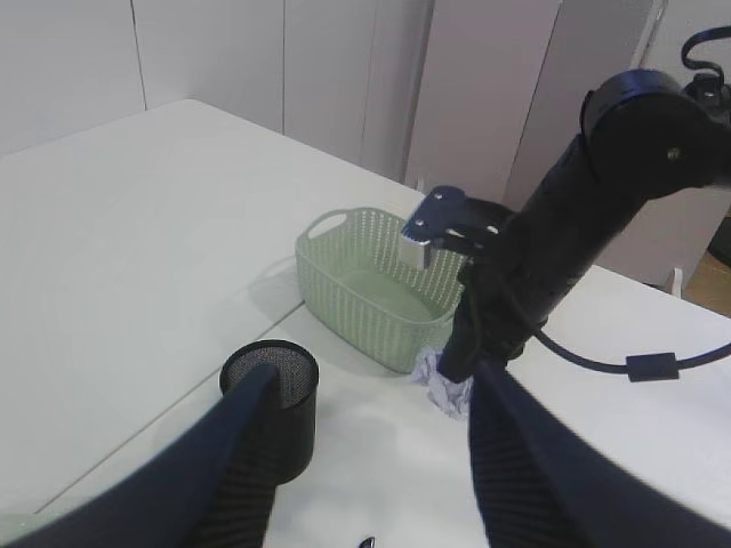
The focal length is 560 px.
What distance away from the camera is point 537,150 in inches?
78.20

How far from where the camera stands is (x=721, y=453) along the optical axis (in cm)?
57.9

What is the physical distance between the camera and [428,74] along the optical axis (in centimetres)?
194.3

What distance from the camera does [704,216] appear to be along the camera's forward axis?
177.7 centimetres

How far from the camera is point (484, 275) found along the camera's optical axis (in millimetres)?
414

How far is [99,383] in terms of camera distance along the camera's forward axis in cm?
57.9

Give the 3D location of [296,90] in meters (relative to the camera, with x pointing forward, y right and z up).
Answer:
(1.466, -0.182, 0.428)

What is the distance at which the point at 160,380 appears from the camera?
1.933 feet

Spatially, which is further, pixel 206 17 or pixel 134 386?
pixel 206 17

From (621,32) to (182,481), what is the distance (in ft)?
5.938

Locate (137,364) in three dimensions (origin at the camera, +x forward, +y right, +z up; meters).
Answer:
(0.602, -0.244, -0.117)

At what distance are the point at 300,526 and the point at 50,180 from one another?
0.677m

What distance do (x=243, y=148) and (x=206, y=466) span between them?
0.993 m

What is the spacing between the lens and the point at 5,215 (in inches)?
31.11

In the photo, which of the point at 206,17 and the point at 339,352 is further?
the point at 206,17

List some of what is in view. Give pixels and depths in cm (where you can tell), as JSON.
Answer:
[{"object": "pen holder", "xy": [286, 394]}, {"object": "basket", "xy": [367, 285], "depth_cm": 74.0}]

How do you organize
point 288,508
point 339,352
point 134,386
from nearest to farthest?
point 288,508 < point 134,386 < point 339,352

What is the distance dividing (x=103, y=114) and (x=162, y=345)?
1.935 ft
